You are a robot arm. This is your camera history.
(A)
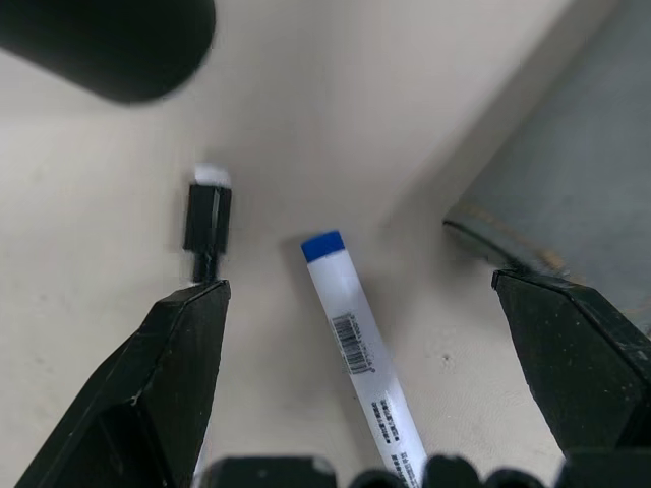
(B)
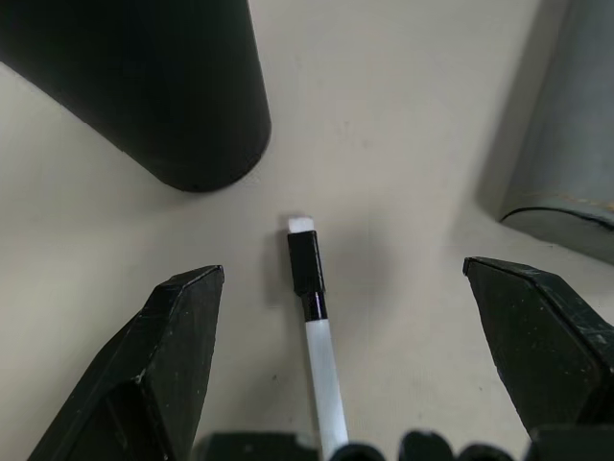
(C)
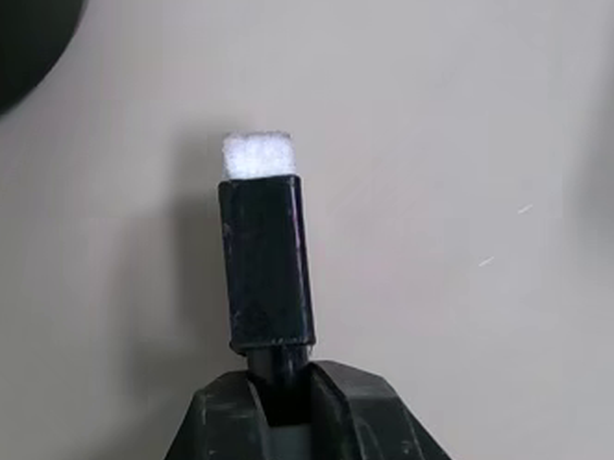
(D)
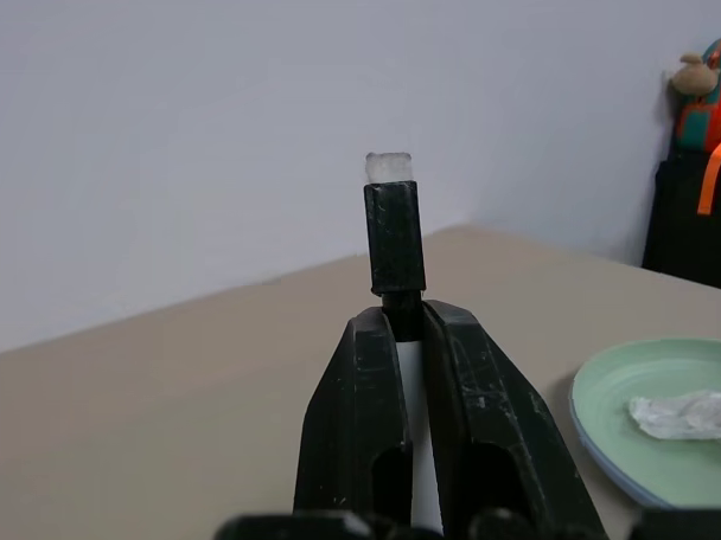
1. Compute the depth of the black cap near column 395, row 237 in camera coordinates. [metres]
0.096
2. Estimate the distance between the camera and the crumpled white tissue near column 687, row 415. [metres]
0.307
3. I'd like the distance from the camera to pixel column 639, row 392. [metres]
0.340
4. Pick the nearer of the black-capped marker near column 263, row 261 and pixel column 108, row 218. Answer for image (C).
black-capped marker near column 263, row 261
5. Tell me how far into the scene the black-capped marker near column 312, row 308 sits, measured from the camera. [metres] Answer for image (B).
0.146
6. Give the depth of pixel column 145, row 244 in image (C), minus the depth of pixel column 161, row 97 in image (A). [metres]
-0.033
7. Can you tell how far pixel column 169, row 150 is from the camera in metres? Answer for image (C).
0.128
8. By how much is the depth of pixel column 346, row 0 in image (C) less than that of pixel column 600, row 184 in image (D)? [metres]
0.787
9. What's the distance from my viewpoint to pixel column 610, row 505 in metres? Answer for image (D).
0.265
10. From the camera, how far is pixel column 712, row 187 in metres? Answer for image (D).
0.912
